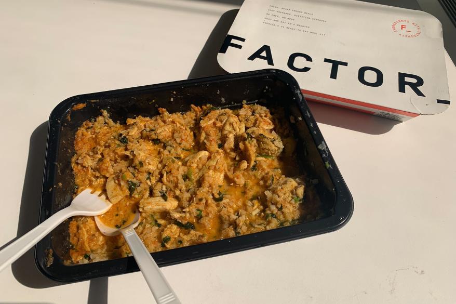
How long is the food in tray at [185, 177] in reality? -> Looks like 16.9cm.
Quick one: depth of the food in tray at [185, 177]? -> Depth: 28.2cm.
